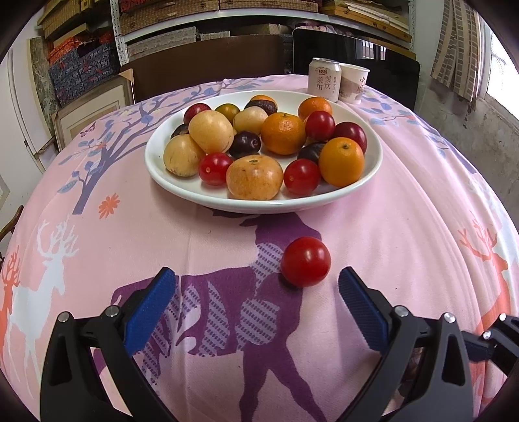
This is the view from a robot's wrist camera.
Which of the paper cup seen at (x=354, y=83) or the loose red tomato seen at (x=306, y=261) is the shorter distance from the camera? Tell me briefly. The loose red tomato, it seems.
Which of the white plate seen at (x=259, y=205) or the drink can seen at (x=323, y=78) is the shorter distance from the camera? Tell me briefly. The white plate, it seems.
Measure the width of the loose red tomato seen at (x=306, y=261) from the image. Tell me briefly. Something like 0.031 m.
